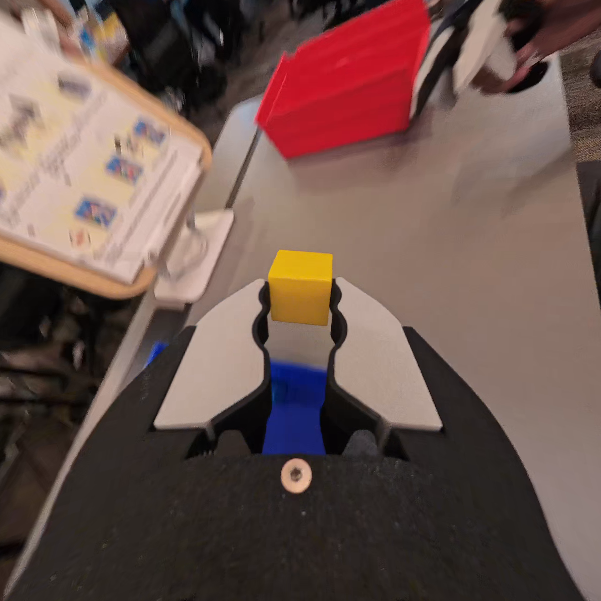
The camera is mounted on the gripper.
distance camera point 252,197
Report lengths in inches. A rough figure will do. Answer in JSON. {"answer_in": 22}
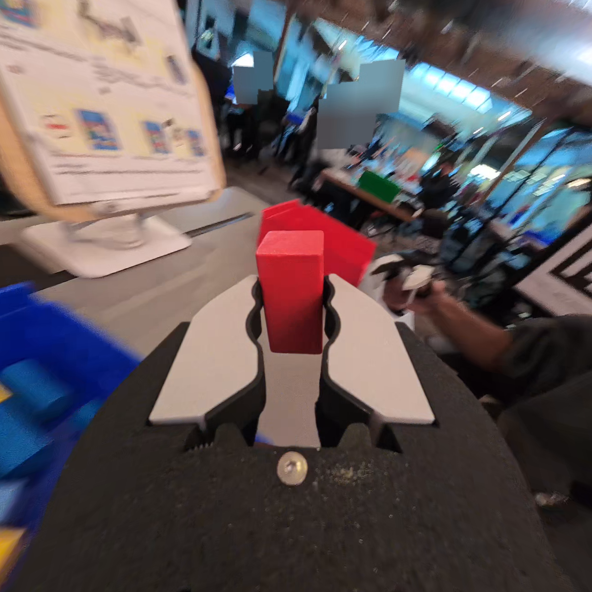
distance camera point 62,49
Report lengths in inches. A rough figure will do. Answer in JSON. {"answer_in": 11}
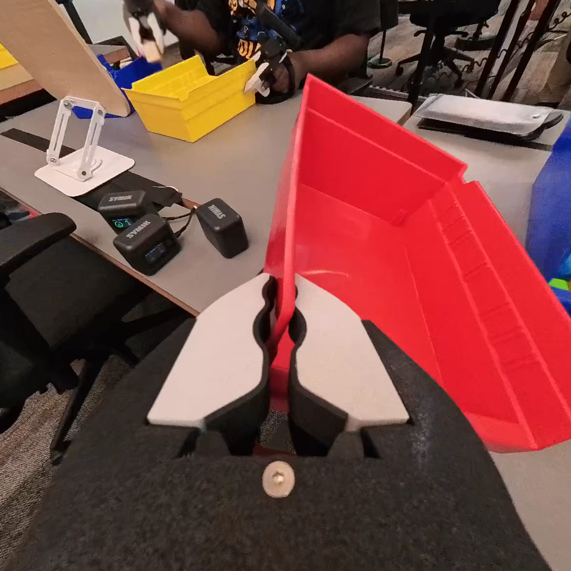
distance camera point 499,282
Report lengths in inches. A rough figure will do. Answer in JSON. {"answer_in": 9}
